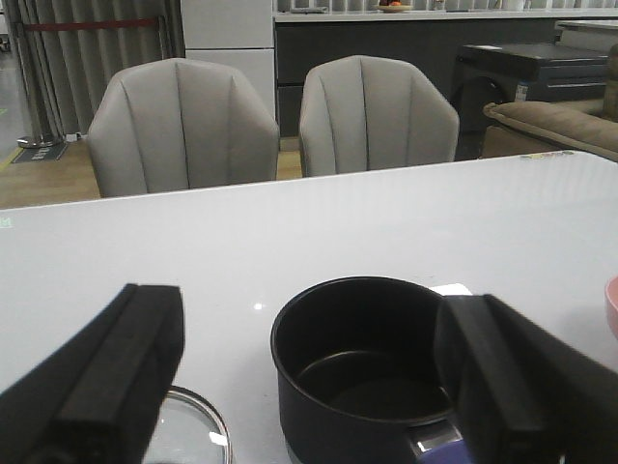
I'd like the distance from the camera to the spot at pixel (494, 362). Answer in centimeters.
Close to 8.5 centimeters.
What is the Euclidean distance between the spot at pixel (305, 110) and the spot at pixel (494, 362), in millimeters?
About 1249 millimeters apart.
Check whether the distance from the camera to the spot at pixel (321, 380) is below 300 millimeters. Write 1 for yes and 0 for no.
0
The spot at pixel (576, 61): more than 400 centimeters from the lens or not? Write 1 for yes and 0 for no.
0
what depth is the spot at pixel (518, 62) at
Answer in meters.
I'd say 2.038 meters.
